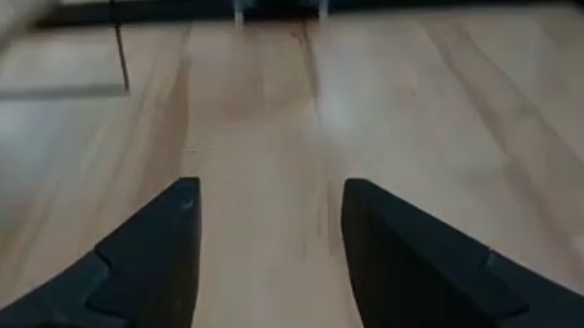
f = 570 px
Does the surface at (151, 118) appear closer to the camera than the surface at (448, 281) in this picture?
nope
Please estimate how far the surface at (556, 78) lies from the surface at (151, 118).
roughly 38 centimetres
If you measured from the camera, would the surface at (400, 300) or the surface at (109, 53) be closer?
the surface at (400, 300)
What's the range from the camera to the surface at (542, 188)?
roughly 41 centimetres
